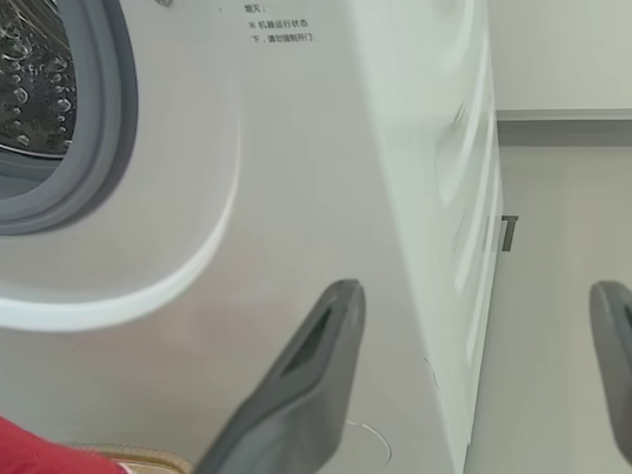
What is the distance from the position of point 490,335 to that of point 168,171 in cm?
41.7

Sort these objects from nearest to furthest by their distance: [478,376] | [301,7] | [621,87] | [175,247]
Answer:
[301,7], [175,247], [478,376], [621,87]

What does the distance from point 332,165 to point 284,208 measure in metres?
0.042

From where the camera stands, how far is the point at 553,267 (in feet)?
2.289

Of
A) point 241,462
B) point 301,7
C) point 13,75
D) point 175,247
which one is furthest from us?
point 13,75

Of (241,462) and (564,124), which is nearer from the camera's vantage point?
(241,462)

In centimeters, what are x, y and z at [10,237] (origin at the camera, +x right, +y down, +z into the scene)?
(-20.3, 0.2, 44.5)

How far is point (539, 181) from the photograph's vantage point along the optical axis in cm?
86.8

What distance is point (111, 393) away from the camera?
19.85 inches

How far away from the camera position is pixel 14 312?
482 mm

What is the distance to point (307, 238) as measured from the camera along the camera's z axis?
0.340 meters

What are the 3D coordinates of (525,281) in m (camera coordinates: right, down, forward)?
(0.260, 0.054, 0.693)

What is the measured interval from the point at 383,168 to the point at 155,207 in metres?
0.157

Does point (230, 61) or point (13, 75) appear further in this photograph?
point (13, 75)

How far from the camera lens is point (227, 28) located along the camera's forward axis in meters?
0.281

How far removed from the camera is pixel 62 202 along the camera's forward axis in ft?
1.325

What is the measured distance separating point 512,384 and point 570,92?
0.496m

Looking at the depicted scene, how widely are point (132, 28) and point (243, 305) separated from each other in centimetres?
16.8

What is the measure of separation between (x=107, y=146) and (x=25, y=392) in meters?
0.284

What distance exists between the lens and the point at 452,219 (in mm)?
449

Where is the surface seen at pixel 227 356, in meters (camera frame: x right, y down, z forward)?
(-0.062, 0.086, 0.431)

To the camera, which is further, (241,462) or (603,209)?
(603,209)

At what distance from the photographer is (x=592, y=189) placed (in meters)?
0.813
